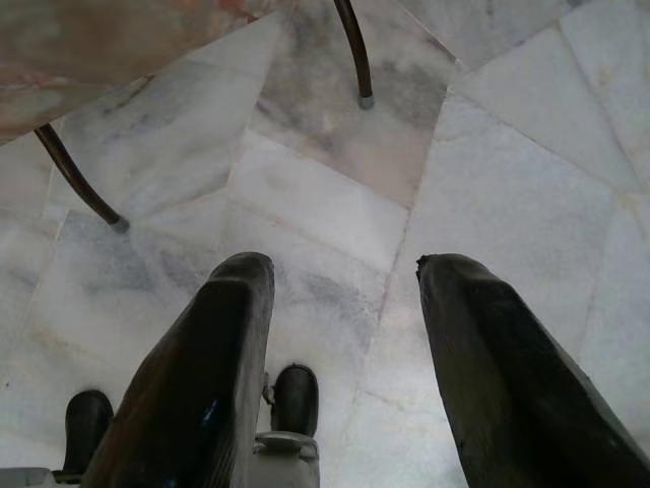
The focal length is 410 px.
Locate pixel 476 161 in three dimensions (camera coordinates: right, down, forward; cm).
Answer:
(25.6, -13.2, 68.3)

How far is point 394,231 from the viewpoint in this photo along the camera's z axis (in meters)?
0.666

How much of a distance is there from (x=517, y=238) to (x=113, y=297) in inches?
26.03

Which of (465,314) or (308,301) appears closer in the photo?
(465,314)

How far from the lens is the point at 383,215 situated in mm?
670

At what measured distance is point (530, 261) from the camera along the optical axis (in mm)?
664

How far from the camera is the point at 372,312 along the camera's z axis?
25.55 inches

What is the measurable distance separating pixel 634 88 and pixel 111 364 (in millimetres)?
983

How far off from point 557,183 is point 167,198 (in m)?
0.650

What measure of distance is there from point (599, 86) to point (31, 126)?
85.0 cm

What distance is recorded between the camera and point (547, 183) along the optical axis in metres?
0.681

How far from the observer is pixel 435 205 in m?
0.673

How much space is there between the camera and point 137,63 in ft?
1.455

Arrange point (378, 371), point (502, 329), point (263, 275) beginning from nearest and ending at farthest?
point (502, 329)
point (263, 275)
point (378, 371)

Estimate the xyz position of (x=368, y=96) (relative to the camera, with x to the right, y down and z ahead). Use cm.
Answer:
(7.3, -23.6, 67.4)

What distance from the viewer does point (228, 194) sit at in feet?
2.222

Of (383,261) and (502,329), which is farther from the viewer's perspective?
(383,261)

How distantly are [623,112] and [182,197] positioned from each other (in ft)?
2.503

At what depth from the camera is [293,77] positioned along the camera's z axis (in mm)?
703

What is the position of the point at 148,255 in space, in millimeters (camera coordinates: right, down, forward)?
(-284, 26, 664)

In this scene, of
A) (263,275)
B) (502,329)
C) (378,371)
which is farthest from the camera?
(378,371)

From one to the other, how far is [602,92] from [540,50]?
12.8cm
